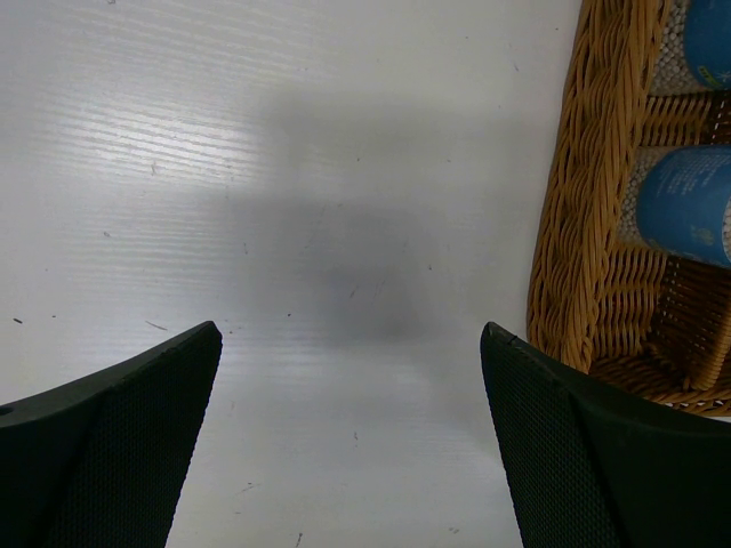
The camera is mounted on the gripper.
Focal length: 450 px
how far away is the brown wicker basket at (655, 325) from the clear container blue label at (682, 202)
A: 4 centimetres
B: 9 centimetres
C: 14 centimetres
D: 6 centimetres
C: 14 centimetres
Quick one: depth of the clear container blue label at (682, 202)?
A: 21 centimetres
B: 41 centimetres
A: 21 centimetres
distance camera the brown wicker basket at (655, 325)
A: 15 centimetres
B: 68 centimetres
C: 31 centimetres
C: 31 centimetres
